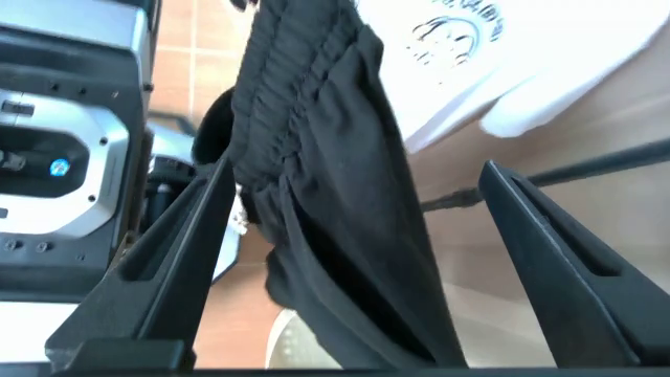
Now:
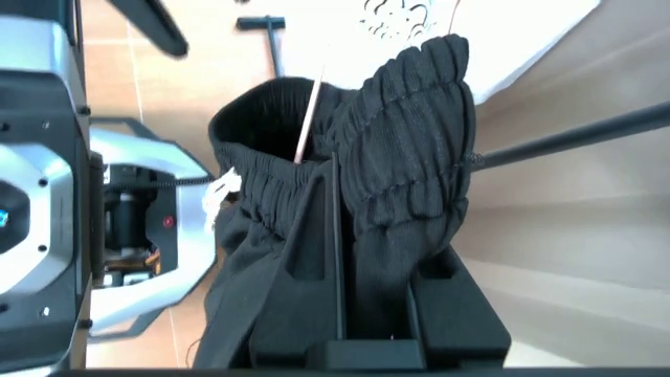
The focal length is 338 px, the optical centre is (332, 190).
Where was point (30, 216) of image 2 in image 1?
[87, 168]
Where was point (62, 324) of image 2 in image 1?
[95, 270]
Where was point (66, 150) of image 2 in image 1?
[127, 118]
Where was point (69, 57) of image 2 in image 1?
[145, 40]
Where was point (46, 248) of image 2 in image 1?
[95, 199]
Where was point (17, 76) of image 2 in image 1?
[101, 50]
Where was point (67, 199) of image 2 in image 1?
[120, 160]
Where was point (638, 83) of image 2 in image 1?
out of view
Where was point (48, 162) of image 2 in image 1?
[111, 126]
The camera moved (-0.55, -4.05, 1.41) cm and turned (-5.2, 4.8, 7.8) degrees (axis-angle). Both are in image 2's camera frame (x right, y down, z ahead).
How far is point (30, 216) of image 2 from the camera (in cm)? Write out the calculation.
Match in image 1: (87, 168)
Lens distortion: small
Corrected for the turn = (87, 168) rotated by (5.2, -4.8, -7.8) degrees = (36, 173)
Disparity in y = 173 - 216 = -43 px
Pixels from centre = 173 - 190 = -17 px
Depth = (focal length * move down - pixels from centre * move ahead) / disparity = (338 * (-4.05) - (-17) * 1.41) / (-43) = (-1368.9 - (-23.97)) / (-43) = -1344.93 / (-43) = 31.3 cm
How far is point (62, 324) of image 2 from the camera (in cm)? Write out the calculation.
Match in image 1: (95, 270)
Lens distortion: small
Corrected for the turn = (95, 270) rotated by (5.2, -4.8, -7.8) degrees = (68, 277)
Disparity in y = 277 - 324 = -47 px
Pixels from centre = 277 - 190 = 87 px
Depth = (focal length * move down - pixels from centre * move ahead) / disparity = (338 * (-4.05) - 87 * 1.41) / (-47) = (-1368.9 - 122.67) / (-47) = -1491.57 / (-47) = 31.7 cm
